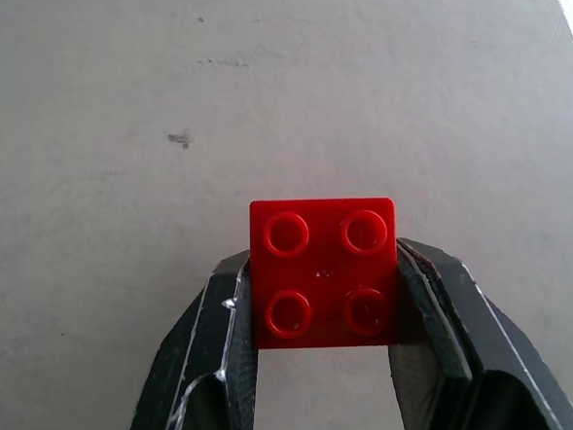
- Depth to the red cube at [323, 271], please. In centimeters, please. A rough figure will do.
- 8 cm
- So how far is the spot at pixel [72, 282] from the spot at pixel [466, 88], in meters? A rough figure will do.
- 0.17 m
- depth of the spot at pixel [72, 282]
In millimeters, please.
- 123 mm
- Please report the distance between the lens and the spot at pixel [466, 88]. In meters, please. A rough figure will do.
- 0.16 m
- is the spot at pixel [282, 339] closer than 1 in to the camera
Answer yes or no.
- no
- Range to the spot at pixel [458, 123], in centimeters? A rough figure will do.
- 15 cm
